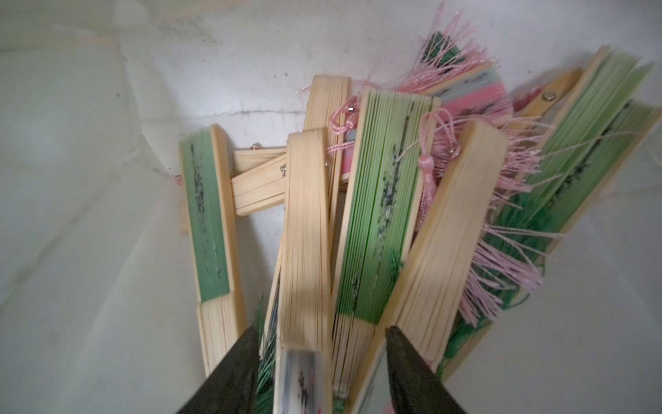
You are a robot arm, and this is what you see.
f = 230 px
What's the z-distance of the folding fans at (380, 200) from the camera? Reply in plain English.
The depth at the folding fans at (380, 200) is 11.8 cm.
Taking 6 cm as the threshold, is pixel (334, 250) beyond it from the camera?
Yep
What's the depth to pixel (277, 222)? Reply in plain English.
From the viewpoint of this photo, pixel (277, 222) is 17.1 cm away.
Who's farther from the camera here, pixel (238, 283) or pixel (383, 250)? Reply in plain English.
Seen from the camera, of pixel (238, 283) and pixel (383, 250) the further one is pixel (238, 283).
